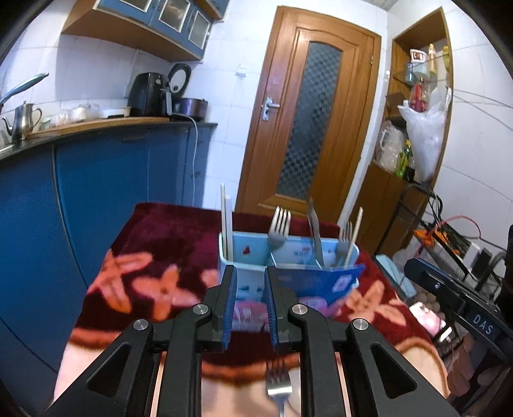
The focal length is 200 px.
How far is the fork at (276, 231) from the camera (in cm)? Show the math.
Actual size ≈ 2.5 cm
Endpoints: (269, 229), (288, 235)
Size in pixels = √((288 − 269)² + (235 − 229)²) = 20 px
Depth = focal length × actual size / size in pixels = 200 × 2.5 / 20 = 25.0 cm
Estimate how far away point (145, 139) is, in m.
0.696
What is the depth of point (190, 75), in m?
1.224
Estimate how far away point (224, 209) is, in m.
0.216
